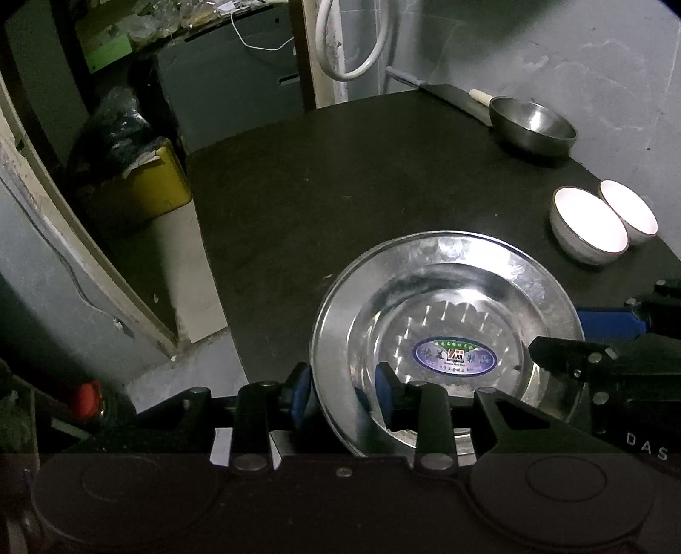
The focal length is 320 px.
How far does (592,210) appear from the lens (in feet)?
0.788

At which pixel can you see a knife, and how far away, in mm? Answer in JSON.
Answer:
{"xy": [443, 96], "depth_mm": 443}

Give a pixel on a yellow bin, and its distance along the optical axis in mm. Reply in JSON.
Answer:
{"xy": [158, 183], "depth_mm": 1343}

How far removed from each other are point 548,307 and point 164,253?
1.556 meters

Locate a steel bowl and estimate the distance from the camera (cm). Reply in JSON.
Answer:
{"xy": [532, 124], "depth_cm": 34.4}

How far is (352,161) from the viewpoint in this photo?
1.106 ft

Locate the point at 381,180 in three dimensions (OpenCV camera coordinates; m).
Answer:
(0.039, -0.117, 0.313)

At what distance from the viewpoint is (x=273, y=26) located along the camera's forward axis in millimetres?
737

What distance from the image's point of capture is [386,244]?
198mm

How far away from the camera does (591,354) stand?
115mm

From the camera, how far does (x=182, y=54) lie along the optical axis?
2.173ft

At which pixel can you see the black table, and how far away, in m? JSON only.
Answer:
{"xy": [319, 192], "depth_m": 0.307}

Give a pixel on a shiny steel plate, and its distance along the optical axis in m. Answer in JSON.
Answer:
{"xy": [447, 307], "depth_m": 0.194}

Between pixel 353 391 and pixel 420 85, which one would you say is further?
pixel 420 85

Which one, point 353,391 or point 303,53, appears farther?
point 303,53

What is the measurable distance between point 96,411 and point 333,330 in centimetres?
103.2

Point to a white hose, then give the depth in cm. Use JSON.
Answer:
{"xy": [353, 74], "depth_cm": 55.1}

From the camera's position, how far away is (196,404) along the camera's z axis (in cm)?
8.3

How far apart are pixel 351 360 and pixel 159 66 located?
3.366 feet

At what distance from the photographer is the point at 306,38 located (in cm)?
57.1

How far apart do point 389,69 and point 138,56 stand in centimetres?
148.9

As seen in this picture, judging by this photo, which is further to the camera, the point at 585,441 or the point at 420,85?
the point at 420,85

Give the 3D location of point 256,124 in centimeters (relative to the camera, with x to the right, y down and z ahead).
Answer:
(-31.0, -59.8, 98.6)
